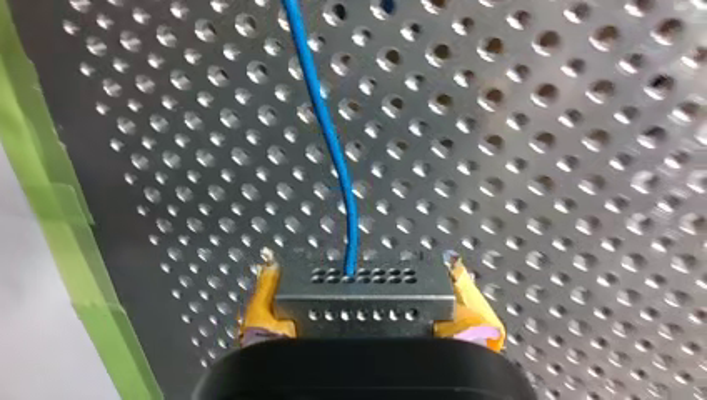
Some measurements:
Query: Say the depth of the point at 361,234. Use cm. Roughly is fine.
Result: 25 centimeters
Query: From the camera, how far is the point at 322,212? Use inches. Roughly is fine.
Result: 10 inches
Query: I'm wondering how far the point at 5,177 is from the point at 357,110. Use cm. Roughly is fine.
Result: 23 centimeters
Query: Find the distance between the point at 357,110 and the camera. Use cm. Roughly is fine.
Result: 22 centimeters
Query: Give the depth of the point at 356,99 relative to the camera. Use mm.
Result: 219 millimeters
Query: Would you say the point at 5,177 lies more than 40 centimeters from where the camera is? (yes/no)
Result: No
